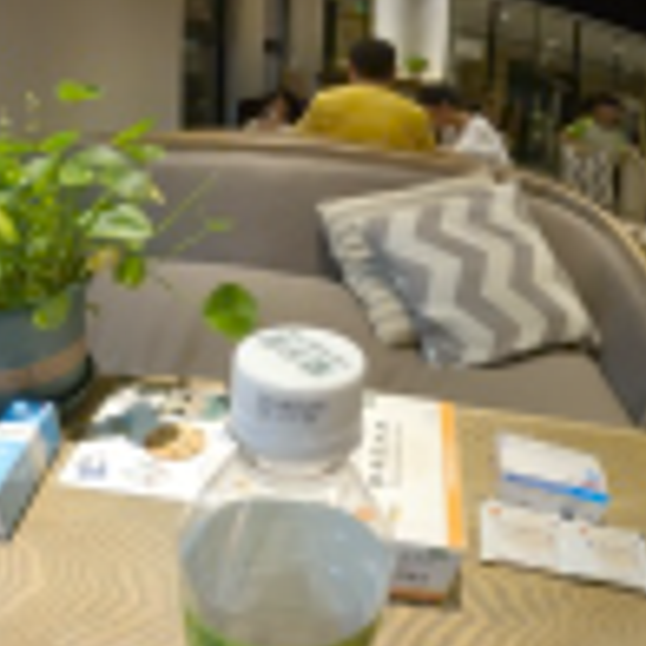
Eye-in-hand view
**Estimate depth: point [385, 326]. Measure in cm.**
116.8 cm

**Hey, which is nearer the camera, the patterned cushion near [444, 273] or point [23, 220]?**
Point [23, 220]

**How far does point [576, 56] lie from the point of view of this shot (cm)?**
532.4 cm

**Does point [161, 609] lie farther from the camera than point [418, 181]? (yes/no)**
No

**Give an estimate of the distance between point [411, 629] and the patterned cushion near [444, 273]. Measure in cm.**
90.7 cm

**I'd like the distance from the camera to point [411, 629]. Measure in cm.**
30.5 cm

